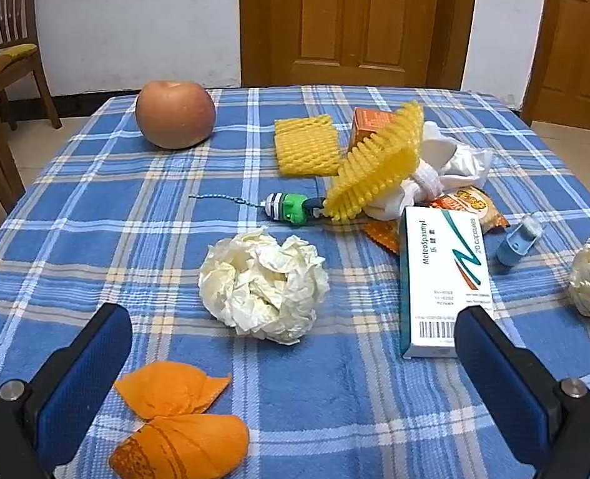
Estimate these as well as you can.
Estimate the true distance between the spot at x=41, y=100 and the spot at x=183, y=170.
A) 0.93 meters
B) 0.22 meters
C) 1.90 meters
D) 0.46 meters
C) 1.90 meters
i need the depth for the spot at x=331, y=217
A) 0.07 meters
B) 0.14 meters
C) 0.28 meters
C) 0.28 meters
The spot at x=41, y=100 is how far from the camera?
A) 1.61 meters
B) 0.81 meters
A) 1.61 meters
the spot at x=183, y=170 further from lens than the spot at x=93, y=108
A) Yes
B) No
B) No
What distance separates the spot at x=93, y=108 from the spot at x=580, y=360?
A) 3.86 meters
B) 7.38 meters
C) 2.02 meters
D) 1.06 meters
C) 2.02 meters
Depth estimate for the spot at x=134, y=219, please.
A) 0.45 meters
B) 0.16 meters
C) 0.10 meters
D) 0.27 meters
D) 0.27 meters
